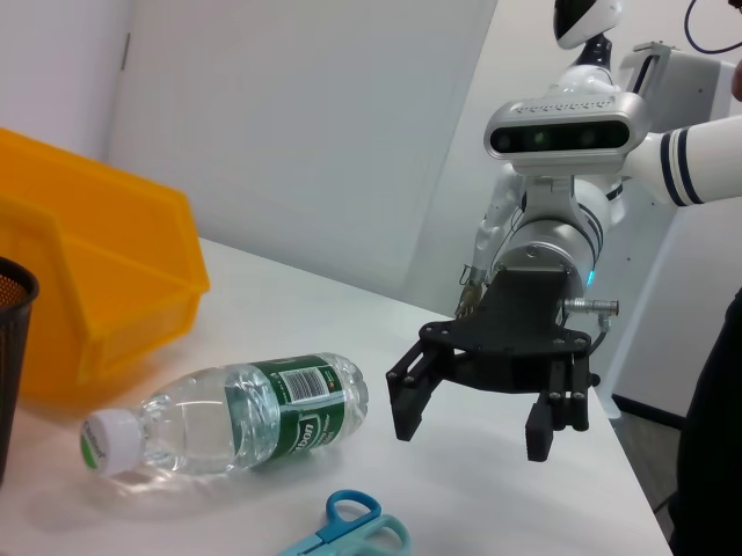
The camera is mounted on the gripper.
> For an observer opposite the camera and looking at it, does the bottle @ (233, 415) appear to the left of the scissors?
no
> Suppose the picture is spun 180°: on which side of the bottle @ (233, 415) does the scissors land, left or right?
left
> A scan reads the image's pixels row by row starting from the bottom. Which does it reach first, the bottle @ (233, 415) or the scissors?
the scissors
